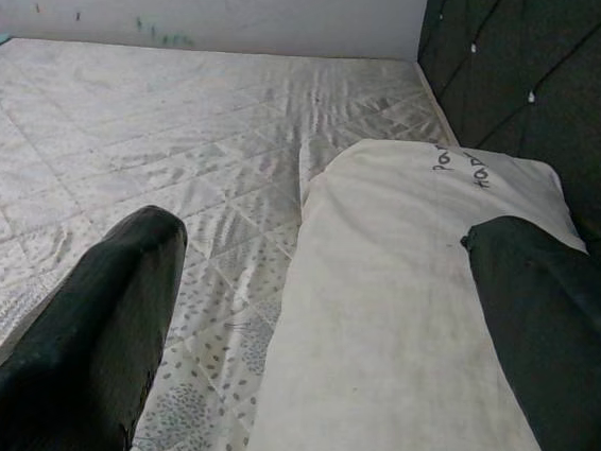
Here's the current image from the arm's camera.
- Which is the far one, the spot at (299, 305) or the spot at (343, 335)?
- The spot at (299, 305)
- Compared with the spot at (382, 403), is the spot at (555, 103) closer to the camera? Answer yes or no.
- No
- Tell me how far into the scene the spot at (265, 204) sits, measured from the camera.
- Roughly 0.735 meters
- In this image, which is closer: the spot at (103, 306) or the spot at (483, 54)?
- The spot at (103, 306)
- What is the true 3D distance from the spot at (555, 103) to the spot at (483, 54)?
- Roughly 0.272 meters
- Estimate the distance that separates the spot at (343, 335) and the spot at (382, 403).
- Roughly 0.067 meters
